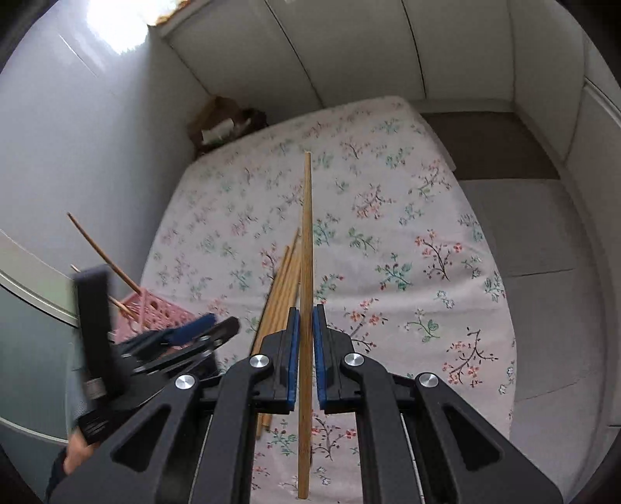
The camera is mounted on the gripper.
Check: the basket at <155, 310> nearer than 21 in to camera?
Yes.
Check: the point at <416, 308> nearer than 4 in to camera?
No.
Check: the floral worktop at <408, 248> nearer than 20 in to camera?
Yes.
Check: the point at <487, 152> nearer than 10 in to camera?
No.
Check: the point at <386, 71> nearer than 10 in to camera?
No.
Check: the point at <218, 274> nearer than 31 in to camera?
Yes.
